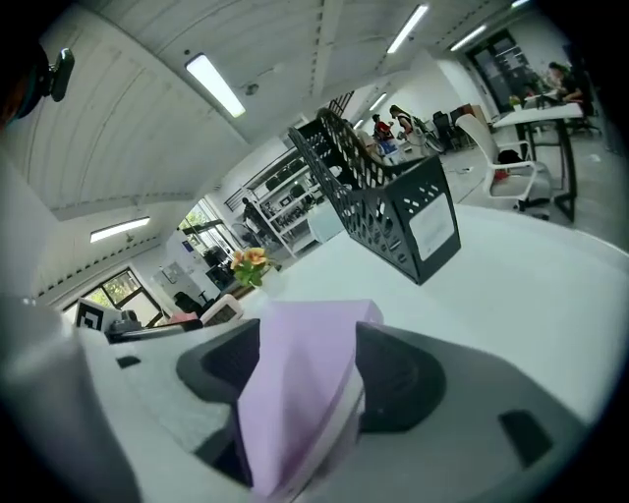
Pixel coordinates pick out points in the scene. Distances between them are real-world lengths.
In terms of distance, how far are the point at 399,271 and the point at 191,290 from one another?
4693 millimetres

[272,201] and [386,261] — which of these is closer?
[386,261]

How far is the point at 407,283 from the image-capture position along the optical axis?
0.169m

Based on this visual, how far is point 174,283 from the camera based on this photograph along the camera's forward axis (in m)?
3.065

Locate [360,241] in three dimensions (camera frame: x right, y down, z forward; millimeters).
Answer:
(120, -22, 318)

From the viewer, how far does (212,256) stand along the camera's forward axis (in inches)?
192.06

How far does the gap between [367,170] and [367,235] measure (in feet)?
0.439

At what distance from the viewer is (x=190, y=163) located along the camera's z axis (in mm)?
2158

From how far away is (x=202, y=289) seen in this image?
3759mm

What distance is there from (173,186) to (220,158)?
119.8cm

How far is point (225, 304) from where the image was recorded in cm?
39.9

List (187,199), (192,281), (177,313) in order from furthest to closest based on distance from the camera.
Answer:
(192,281), (187,199), (177,313)

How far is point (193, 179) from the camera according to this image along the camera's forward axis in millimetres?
2676

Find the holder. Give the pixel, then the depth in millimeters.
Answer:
(383,206), 138 millimeters

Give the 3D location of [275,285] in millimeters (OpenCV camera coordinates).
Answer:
(-77, 88, 368)

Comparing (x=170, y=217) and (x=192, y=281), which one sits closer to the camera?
(x=170, y=217)

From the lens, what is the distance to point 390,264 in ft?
0.699

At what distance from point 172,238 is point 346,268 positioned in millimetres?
5487
